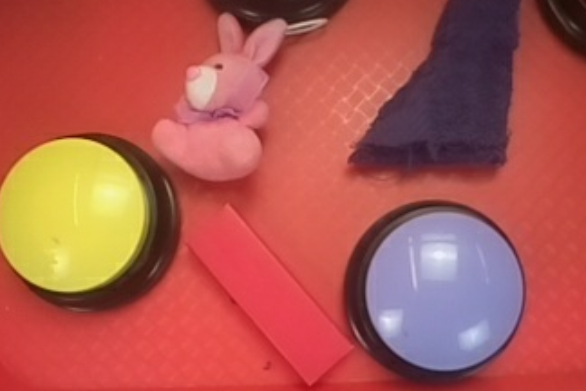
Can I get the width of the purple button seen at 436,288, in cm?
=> 8.1 cm
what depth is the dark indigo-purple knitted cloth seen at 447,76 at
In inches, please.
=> 11.3 in
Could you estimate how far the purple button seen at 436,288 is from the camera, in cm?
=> 26.4 cm
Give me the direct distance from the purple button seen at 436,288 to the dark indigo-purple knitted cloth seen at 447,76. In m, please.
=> 0.105 m
